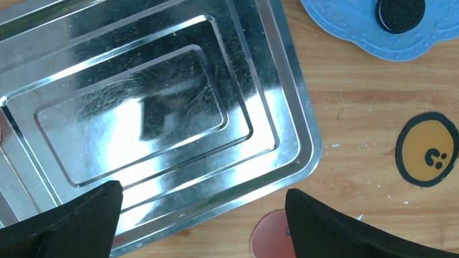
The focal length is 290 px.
How big is the sideways gap from the hand to the yellow black-ringed coaster at (427, 153), and which way?
[A] 26.4 cm left [B] 26.4 cm right

B

How much farther forward along the tool axis is the yellow black-ringed coaster at (427, 153) than the fingertips?
[A] 1.4 cm [B] 6.6 cm [C] 3.0 cm [D] 14.6 cm

D

How much further along its pointing direction must the tool tip go to reach the level of the red coaster at (272, 244)?
[A] 6.1 cm [B] 2.8 cm [C] 1.3 cm

A

How far is the fingertip position from the rectangular steel tray at (138, 84)?
[A] 17.7 cm [B] 8.6 cm

A

How far should the hand move laterally to line up with the red coaster at (272, 244)?
[A] 8.0 cm right [B] 8.0 cm left

A

